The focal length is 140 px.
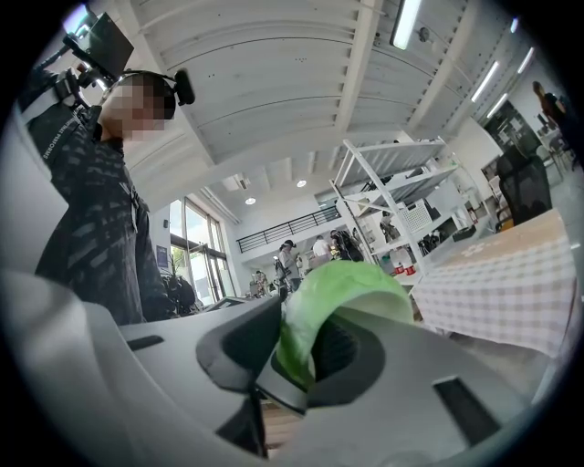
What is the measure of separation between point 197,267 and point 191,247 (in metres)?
0.661

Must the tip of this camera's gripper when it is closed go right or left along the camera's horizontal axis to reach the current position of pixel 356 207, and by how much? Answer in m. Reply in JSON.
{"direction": "right", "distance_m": 0.728}

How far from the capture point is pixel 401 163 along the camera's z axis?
1.510 metres

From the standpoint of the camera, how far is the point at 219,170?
1.600m

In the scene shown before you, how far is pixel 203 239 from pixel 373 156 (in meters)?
5.475

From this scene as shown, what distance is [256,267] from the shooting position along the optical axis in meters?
5.837

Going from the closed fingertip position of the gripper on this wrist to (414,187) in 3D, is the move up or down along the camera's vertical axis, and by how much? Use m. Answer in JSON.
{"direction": "up", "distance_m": 0.554}

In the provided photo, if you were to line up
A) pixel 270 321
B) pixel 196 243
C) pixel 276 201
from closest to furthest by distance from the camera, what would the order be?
pixel 270 321 < pixel 196 243 < pixel 276 201

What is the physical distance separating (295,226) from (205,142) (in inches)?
197.90

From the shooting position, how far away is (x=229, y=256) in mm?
5286

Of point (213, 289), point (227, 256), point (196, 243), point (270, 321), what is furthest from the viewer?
point (227, 256)

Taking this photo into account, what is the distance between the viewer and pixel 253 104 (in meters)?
1.210

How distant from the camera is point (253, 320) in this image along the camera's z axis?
0.230 ft

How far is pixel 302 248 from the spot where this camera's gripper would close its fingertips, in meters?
6.248

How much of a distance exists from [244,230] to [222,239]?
1.047 metres

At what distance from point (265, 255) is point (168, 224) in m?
3.894

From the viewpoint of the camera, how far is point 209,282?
127.15 inches

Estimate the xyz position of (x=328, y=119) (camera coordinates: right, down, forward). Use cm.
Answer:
(52.9, -166.5, 173.3)

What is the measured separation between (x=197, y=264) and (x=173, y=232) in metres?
1.196

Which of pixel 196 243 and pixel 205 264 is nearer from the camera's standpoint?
pixel 205 264

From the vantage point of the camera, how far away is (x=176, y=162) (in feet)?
4.679

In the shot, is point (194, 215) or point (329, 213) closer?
point (194, 215)

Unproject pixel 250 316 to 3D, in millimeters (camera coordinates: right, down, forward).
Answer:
(-25, 52, 70)

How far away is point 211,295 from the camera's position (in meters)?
3.190

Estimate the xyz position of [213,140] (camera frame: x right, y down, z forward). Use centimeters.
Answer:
(-99.6, -111.8, 140.0)

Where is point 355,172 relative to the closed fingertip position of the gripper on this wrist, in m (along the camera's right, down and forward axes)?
(0.695, -0.676, 1.275)
